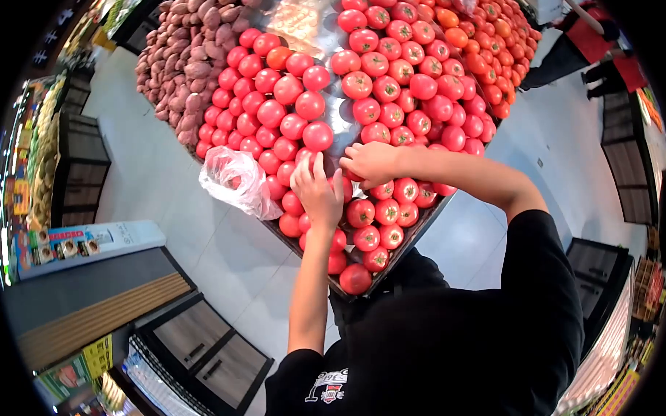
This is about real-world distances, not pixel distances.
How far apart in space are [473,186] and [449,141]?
8.89 inches

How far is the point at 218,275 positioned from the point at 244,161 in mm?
1546

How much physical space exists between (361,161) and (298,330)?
1.240 ft

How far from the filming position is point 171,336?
40.93 inches

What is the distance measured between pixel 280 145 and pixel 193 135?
382 mm

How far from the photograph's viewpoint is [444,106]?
17.69 inches

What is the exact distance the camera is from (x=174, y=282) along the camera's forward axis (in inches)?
55.05

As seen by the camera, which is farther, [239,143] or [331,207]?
[239,143]

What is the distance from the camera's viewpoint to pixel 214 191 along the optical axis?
0.562 metres

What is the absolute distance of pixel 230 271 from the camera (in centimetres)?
160.7

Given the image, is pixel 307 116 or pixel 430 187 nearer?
pixel 307 116

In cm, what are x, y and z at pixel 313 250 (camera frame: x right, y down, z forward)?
(-4.1, 9.1, 47.2)

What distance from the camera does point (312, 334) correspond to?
40.6 centimetres

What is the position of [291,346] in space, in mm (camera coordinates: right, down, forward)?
(-86, 282, 392)

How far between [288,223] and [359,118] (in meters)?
0.341

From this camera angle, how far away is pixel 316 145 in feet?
1.610

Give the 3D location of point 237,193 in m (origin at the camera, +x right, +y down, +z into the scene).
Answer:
(-0.243, -0.038, 0.535)

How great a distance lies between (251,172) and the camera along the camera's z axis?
1.640 feet

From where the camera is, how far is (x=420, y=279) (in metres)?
0.626

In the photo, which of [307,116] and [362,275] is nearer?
[307,116]

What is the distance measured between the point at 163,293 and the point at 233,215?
2.806 ft
